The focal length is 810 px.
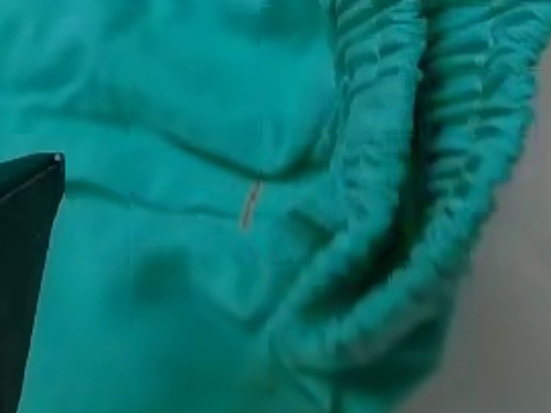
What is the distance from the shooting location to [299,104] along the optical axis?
13.2cm

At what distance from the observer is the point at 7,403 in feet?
0.271

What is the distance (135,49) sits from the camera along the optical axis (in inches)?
5.78

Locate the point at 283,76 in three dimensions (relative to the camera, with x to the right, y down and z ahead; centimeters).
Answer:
(0.1, -2.2, 13.5)

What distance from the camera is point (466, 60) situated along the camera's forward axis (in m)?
0.089

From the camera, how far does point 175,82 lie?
14.3 cm

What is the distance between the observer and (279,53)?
13.7 centimetres

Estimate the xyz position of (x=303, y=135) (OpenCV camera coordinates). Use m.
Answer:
(0.005, -0.012, 0.130)

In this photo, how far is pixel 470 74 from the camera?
8.9 cm

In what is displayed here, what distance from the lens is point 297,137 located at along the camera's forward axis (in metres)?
0.131

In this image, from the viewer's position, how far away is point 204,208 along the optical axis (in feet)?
0.437
